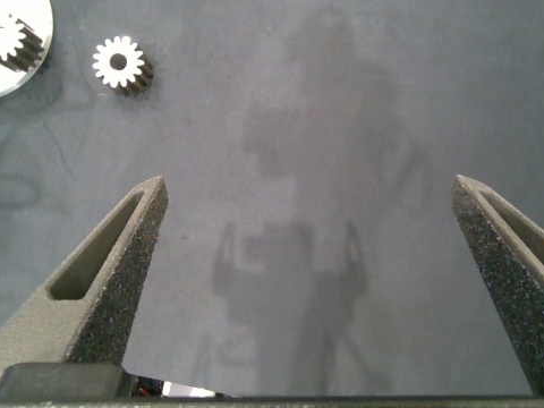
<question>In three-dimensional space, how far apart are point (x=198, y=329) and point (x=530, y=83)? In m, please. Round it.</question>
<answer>roughly 0.37 m</answer>
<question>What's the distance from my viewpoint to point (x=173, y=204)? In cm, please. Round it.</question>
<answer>roughly 32 cm</answer>
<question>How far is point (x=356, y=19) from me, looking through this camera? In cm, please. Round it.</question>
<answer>roughly 33 cm</answer>
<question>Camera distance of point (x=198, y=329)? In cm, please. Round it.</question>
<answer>roughly 32 cm</answer>
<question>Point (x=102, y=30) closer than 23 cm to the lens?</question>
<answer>no</answer>
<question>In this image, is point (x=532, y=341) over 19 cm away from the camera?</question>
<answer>no</answer>
